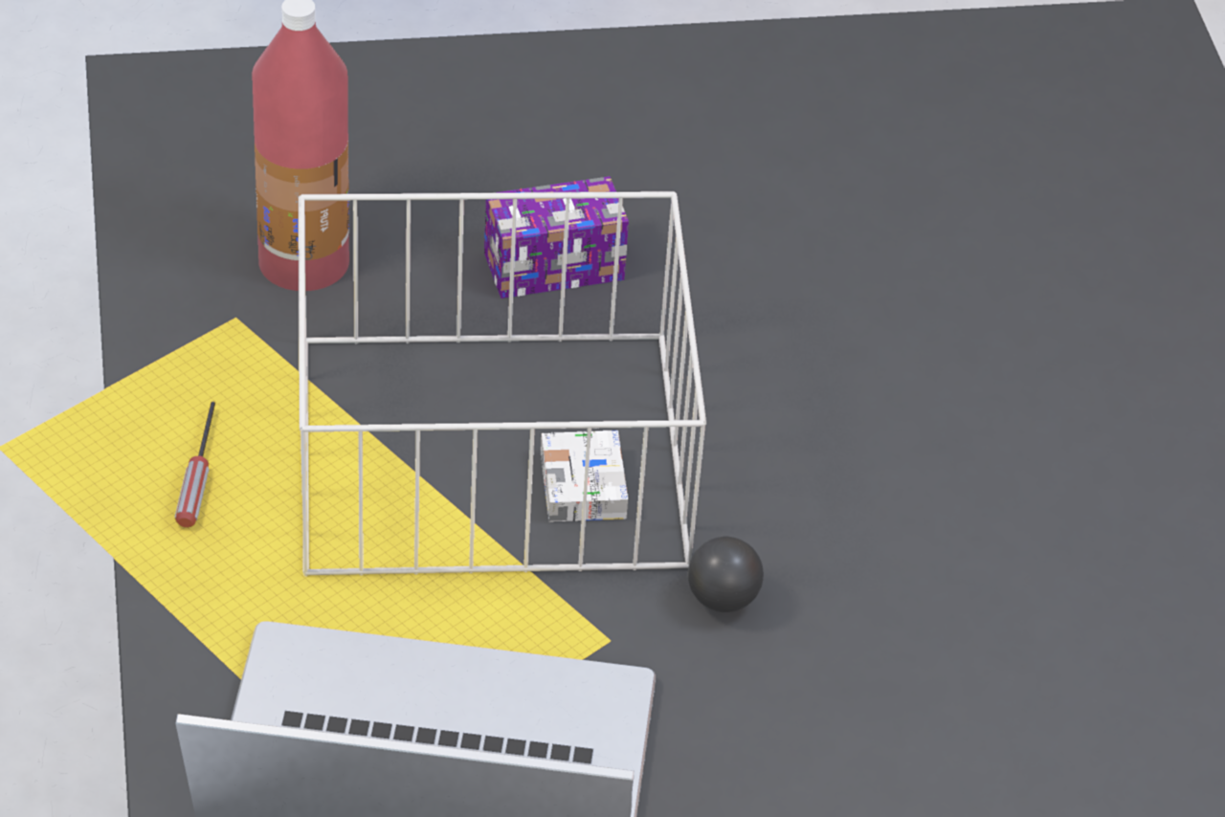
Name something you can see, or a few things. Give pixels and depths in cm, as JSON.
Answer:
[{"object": "ball", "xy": [725, 574], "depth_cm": 278.9}, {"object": "laptop", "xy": [419, 712], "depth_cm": 272.1}]

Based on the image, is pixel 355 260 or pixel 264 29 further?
pixel 264 29

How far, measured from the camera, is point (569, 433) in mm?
2944

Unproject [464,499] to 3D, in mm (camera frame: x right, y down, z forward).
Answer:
(-134, 83, 2916)

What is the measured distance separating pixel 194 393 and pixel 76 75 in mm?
1452

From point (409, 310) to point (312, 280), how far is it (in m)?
0.122

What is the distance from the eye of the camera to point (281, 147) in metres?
2.978

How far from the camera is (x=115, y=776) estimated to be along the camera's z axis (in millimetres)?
3494

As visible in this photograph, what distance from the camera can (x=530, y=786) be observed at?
96.58 inches

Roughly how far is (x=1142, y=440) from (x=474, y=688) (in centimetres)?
70.5

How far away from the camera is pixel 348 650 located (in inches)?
108.88

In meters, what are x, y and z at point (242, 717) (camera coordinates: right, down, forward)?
(-0.312, 0.261, 2.706)

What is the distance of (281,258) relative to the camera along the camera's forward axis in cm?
307.7

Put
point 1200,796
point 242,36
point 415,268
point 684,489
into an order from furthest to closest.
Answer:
point 242,36
point 415,268
point 684,489
point 1200,796

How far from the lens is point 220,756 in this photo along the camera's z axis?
8.126 ft

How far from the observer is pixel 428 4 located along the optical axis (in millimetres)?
4487

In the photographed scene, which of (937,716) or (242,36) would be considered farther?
(242,36)

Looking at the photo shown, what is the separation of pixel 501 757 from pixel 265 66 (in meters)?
0.810
